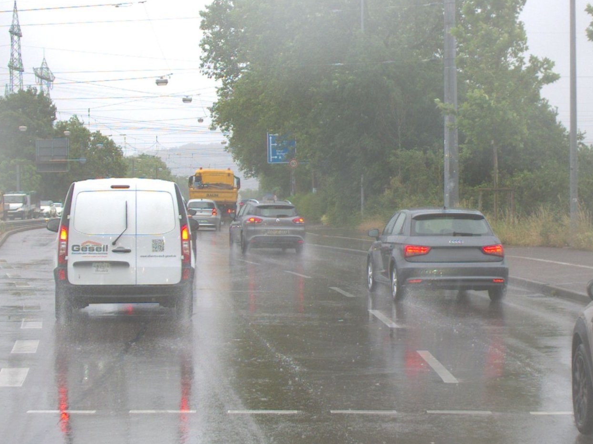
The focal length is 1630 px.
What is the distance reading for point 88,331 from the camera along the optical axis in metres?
19.0

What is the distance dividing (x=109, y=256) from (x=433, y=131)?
45501mm

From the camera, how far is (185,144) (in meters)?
19.9

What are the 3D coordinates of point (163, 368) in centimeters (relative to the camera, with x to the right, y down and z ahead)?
(-162, 176, 1975)

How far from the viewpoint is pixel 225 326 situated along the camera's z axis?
1966 centimetres

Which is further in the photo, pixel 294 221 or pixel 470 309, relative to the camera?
pixel 294 221

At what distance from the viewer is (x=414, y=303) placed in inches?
917

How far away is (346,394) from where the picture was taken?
42.8ft

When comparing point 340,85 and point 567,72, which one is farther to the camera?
point 340,85

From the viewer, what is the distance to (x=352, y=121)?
212ft

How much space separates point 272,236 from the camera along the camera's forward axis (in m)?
42.7

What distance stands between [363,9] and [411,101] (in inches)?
267

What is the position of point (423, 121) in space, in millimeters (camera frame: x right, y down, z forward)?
(5023, -3919, 64154)

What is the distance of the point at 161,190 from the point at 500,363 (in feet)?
20.3

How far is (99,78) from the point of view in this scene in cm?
1970

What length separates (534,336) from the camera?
2308 centimetres

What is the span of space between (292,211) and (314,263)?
1484 millimetres

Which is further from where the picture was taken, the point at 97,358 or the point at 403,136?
the point at 403,136

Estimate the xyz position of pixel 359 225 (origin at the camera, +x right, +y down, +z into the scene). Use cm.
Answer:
(269, 17, 6983)

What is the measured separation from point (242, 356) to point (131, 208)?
4262mm

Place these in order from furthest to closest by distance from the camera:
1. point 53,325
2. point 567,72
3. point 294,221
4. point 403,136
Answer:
point 403,136 → point 567,72 → point 294,221 → point 53,325

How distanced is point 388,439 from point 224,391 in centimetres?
919

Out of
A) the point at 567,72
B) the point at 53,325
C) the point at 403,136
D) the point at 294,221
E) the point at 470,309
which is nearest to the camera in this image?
the point at 53,325
